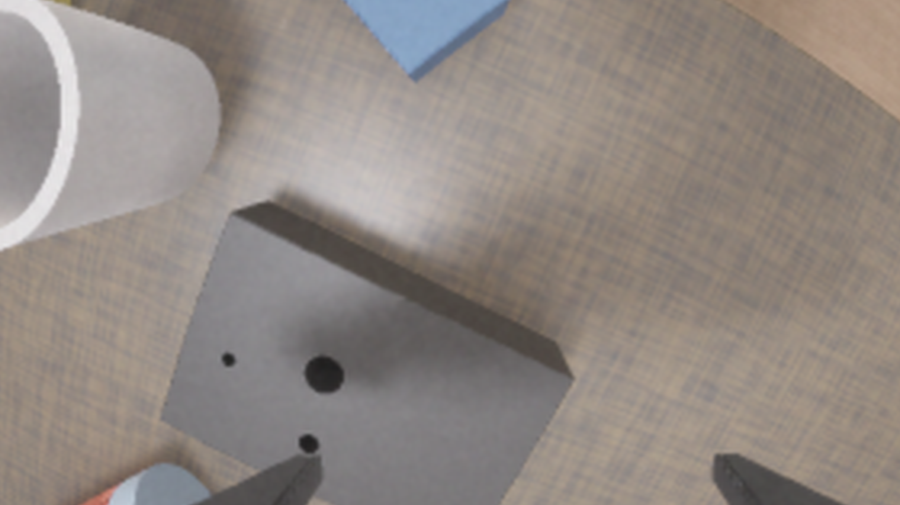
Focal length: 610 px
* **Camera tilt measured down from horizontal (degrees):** 80
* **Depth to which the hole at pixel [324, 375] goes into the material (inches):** 0.8
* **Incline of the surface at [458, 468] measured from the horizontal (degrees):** 0
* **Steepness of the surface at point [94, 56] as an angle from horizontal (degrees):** 90
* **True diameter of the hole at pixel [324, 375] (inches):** 0.4
